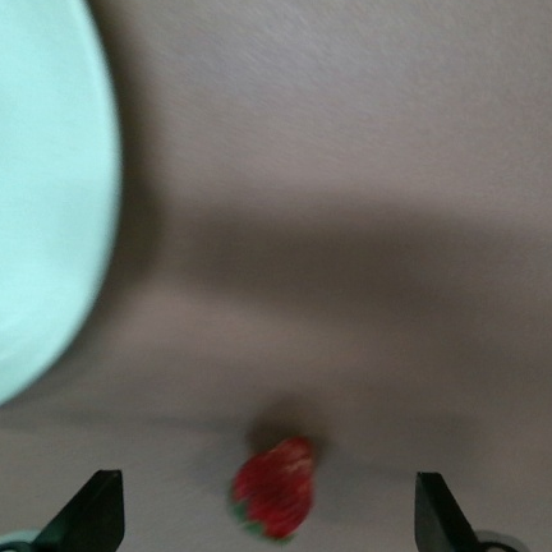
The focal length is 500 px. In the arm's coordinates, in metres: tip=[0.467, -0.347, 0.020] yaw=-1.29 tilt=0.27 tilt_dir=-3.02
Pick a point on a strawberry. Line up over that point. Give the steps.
Strawberry: pixel (270, 495)
Spot straight below the gripper: (274, 453)
Gap right in the image ≈ -0.001 m
Gap up in the image ≈ -0.012 m
Image right, in the arm's axes = (cos(yaw), sin(yaw)) = (cos(-1.29), sin(-1.29)) = (0.277, -0.961)
Image up, in the arm's axes = (-sin(yaw), cos(yaw)) = (0.961, 0.277)
Move = gap right × image right + gap up × image up = -0.001 × (0.277, -0.961) + (-0.012) × (0.961, 0.277) = (-0.012, -0.002) m
Target = tip + move = (0.467, -0.347) + (-0.012, -0.002) = (0.455, -0.349) m
Distance to move = √((-0.012)² + (-0.002)²) = 0.012 m
Lined up before the move (within 0.02 m)? 0.012 < 0.02, so yes
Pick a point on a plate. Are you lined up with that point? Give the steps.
Plate: pixel (4, 136)
Spot straight below the gripper: (274, 453)
Gap right in the image ≈ -0.080 m
Gap up in the image ≈ 0.111 m
Image right, in the arm's axes = (cos(yaw), sin(yaw)) = (cos(-1.29), sin(-1.29)) = (0.277, -0.961)
Image up, in the arm's axes = (-sin(yaw), cos(yaw)) = (0.961, 0.277)
Move = gap right × image right + gap up × image up = -0.080 × (0.277, -0.961) + 0.111 × (0.961, 0.277) = (0.085, 0.108) m
Target = tip + move = (0.467, -0.347) + (0.085, 0.108) = (0.552, -0.239) m
Distance to move = √(0.085² + 0.108²) = 0.137 m
Lined up (within 0.02 m)? 0.137 ≥ 0.02, so no
